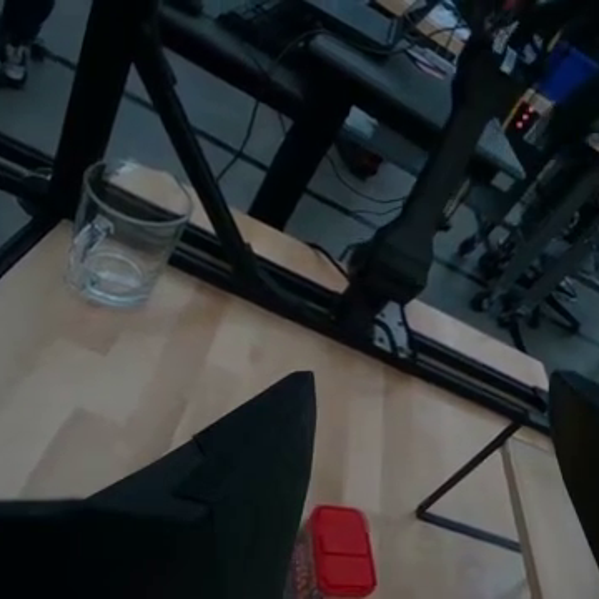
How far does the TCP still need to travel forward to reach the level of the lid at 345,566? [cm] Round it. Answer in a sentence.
In the pointing direction, the distance still to close between the jaws and the lid at 345,566 is 20 centimetres.
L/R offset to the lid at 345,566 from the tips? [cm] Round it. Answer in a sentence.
Measured sideways from the fingers, the position of the lid at 345,566 is 4 centimetres to the left.
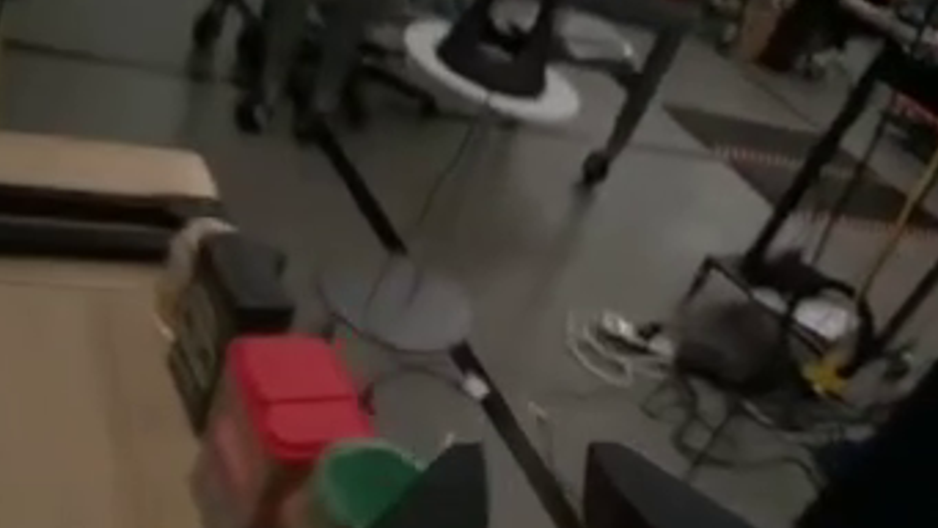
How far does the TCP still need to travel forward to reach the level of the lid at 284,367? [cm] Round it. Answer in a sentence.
In the pointing direction, the distance still to close between the jaws and the lid at 284,367 is 24 centimetres.
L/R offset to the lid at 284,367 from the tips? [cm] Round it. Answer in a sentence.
Measured sideways from the fingers, the position of the lid at 284,367 is 8 centimetres to the left.
